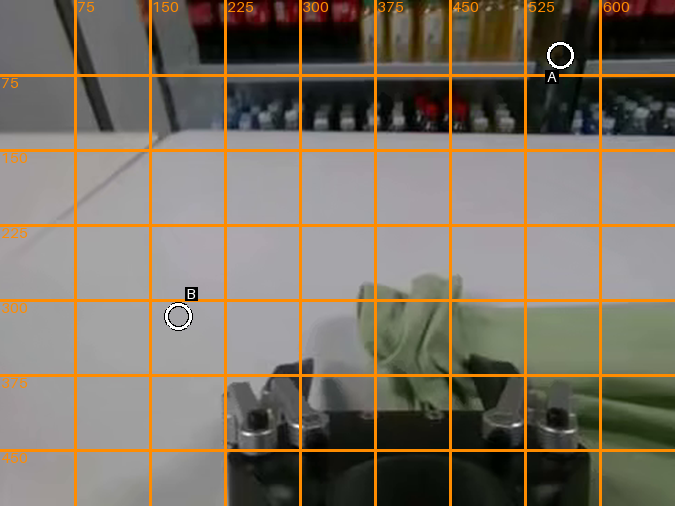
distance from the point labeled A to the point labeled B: 1053 mm
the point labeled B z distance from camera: 291 mm
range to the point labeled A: 996 mm
